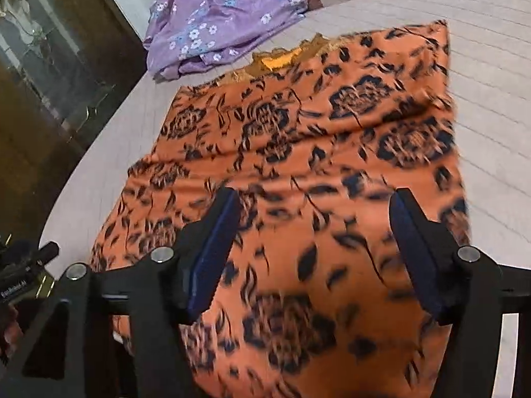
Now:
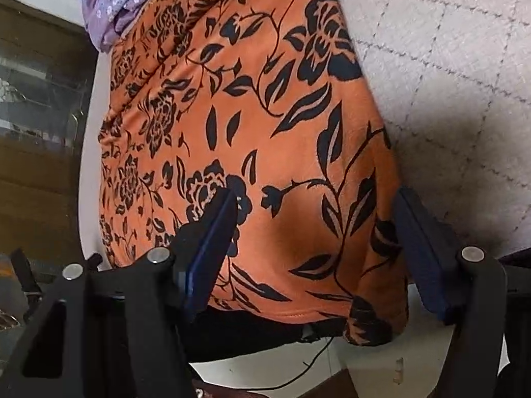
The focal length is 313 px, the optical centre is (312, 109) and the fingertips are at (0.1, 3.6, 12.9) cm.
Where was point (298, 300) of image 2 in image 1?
out of view
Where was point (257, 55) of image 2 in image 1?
[378, 223]
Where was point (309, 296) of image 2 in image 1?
out of view
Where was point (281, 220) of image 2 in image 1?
[366, 368]
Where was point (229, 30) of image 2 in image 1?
[352, 182]
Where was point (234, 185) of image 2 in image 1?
[322, 323]
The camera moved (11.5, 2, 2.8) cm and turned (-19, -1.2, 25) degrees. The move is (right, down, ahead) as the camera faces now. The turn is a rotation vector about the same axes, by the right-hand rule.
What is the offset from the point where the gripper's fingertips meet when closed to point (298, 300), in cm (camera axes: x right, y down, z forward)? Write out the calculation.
Match in image 1: out of view, so can't triangulate
Depth by eye: about 15.8 cm
Right of the camera: about -0.8 cm
Down from the camera: about 11.2 cm
From the fingertips = (right, down, depth) - fingertips = (-0.8, 11.2, 15.8) - (0.1, 3.6, 12.9) = (-0.9, 7.6, 2.9) cm
Between the fingers? no
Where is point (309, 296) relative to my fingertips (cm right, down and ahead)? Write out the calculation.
Match in image 1: out of view, so can't triangulate
Depth by eye: about 15.2 cm
Right of the camera: about -0.1 cm
Down from the camera: about 10.4 cm
From the fingertips = (right, down, depth) - fingertips = (-0.1, 10.4, 15.2) - (0.1, 3.6, 12.9) = (-0.2, 6.8, 2.3) cm
Between the fingers? no
